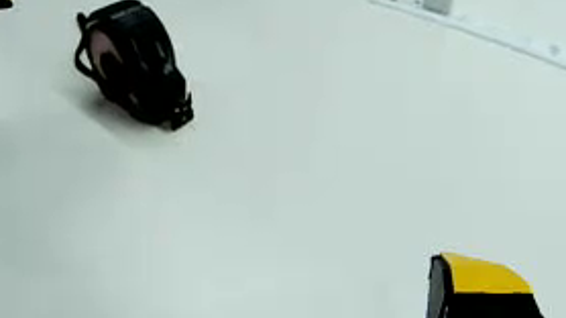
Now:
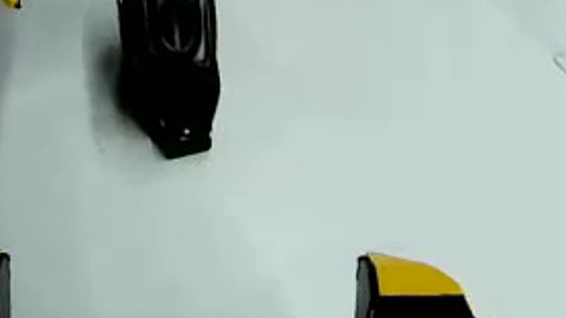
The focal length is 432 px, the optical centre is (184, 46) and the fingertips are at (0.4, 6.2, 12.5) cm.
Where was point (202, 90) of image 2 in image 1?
[177, 82]
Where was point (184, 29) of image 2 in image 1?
[161, 45]
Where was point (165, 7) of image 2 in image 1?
[144, 37]
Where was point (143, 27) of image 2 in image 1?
[137, 55]
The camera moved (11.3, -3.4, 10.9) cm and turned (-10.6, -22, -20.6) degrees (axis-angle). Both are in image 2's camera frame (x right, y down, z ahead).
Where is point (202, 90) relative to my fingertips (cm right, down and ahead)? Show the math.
Match in image 1: (177, 82)
Lens distortion: small
Without the rotation = (177, 82) rotated by (10.6, 22, 20.6) degrees = (349, 29)
Parallax in x = 349 - 202 = 147 px
Pixels from centre = 349 - 184 = 165 px
Depth = (focal length * move right - pixels from centre * move ahead) / parallax = (432 * 11.3 - 165 * 10.9) / 147 = (4881.6 - 1798.5) / 147 = 3083.1 / 147 = 21.0 cm
Right of the camera = (x - centre x) * depth / focal length = (202 - 184) * 21.0 / 432 = 0.9 cm
Down from the camera = (y - centre y) * depth / focal length = (90 - 46) * 21.0 / 432 = 2.1 cm
From the fingertips = (right, down, depth) - fingertips = (0.9, 2.1, 21.0) - (0.4, 6.2, 12.5) = (0.5, -4.1, 8.5) cm
Is that point where the fingertips would close? no
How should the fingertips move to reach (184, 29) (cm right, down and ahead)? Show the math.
Match in image 1: (161, 45)
Lens distortion: small
Without the rotation = (161, 45) rotated by (10.6, 22, 20.6) degrees = (347, -15)
Parallax in x = 347 - 184 = 163 px
Pixels from centre = 347 - 184 = 163 px
Depth = (focal length * move right - pixels from centre * move ahead) / parallax = (432 * 11.3 - 163 * 10.9) / 163 = (4881.6 - 1776.7) / 163 = 3104.9 / 163 = 19.0 cm
Right of the camera = (x - centre x) * depth / focal length = (184 - 184) * 19.0 / 432 = 0.0 cm
Down from the camera = (y - centre y) * depth / focal length = (29 - 46) * 19.0 / 432 = -0.7 cm
From the fingertips = (right, down, depth) - fingertips = (0.0, -0.7, 19.0) - (0.4, 6.2, 12.5) = (-0.4, -6.9, 6.5) cm
Is that point where the fingertips would close? no
